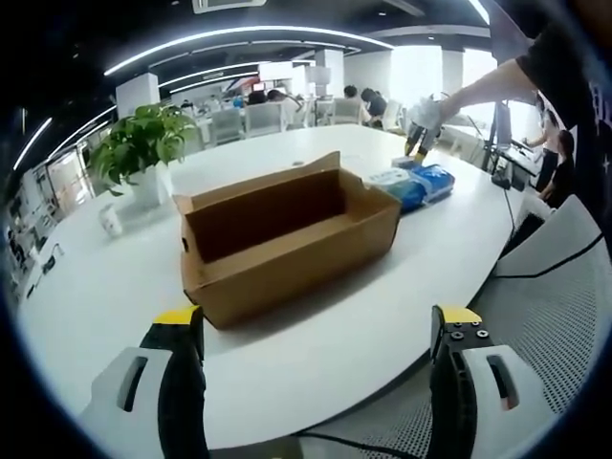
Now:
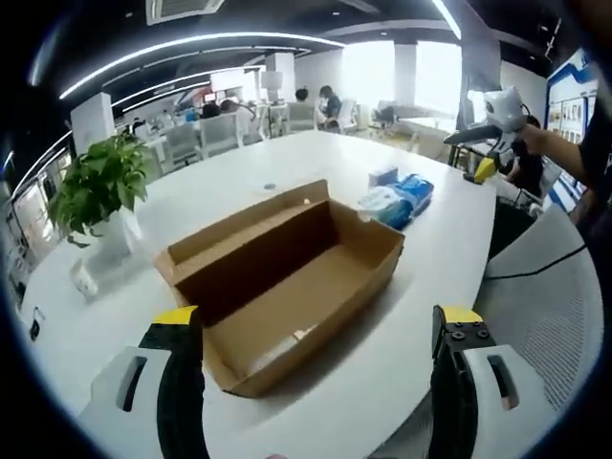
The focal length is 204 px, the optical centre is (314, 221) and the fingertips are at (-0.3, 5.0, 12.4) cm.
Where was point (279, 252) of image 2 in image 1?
[285, 207]
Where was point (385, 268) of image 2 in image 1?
[375, 227]
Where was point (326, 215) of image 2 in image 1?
[335, 184]
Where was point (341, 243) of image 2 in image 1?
[346, 212]
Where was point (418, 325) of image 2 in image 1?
[412, 293]
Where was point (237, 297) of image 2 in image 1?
[241, 240]
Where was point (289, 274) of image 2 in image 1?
[291, 231]
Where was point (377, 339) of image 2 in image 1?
[362, 299]
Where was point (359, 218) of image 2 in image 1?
[362, 186]
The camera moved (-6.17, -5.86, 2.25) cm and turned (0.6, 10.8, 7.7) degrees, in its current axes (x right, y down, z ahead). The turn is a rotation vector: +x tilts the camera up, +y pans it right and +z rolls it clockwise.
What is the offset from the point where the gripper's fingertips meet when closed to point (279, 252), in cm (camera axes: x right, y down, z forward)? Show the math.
Match in image 1: (285, 207)
Lens distortion: small
Without the rotation = (285, 207) rotated by (-0.6, -10.8, -7.7) degrees = (243, 215)
Parallax in y = 215 - 252 = -37 px
Pixels from centre = 215 - 221 = -6 px
Depth = (focal length * move down - pixels from centre * move ahead) / parallax = (204 * (-5.86) - (-6) * 2.25) / (-37) = (-1195.44 - (-13.5)) / (-37) = -1181.94 / (-37) = 31.9 cm
Right of the camera = (x - centre x) * depth / focal length = (279 - 314) * 31.9 / 204 = -5.5 cm
Down from the camera = (y - centre y) * depth / focal length = (252 - 221) * 31.9 / 204 = 4.8 cm
Offset = (right, down, depth) - fingertips = (-5.5, 4.8, 31.9) - (-0.3, 5.0, 12.4) = (-5.2, -0.2, 19.5) cm
Between the fingers? no
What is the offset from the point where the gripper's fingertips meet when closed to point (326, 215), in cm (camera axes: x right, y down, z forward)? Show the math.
Match in image 1: (335, 184)
Lens distortion: small
Without the rotation = (335, 184) rotated by (-0.6, -10.8, -7.7) degrees = (292, 186)
Parallax in x = 292 - 326 = -34 px
Pixels from centre = 292 - 314 = -22 px
Depth = (focal length * move right - pixels from centre * move ahead) / parallax = (204 * (-6.17) - (-22) * 2.25) / (-34) = (-1258.68 - (-49.5)) / (-34) = -1209.18 / (-34) = 35.6 cm
Right of the camera = (x - centre x) * depth / focal length = (326 - 314) * 35.6 / 204 = 2.1 cm
Down from the camera = (y - centre y) * depth / focal length = (215 - 221) * 35.6 / 204 = -1.0 cm
Offset = (right, down, depth) - fingertips = (2.1, -1.0, 35.6) - (-0.3, 5.0, 12.4) = (2.4, -6.0, 23.2) cm
Between the fingers? no
